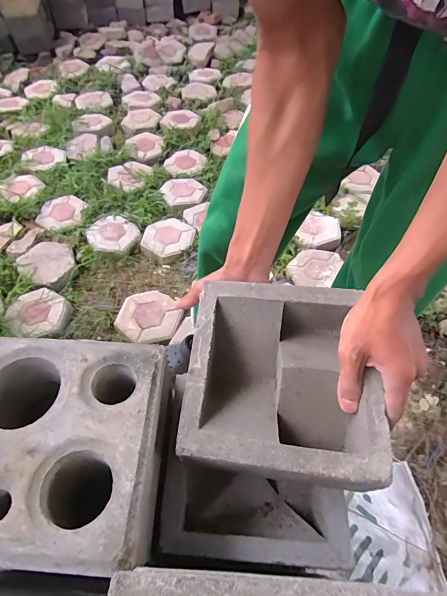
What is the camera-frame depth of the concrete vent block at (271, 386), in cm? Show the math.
Edge pixels: (176, 437), (390, 437)
Physical size across the view ≈ 23.8 cm
Size in pixels = 390 - 176 = 214 px
Focal length ≈ 350 px
Distance from the camera = focal length × physical size / size in pixels = 350 × 23.8 / 214 = 38.9 cm
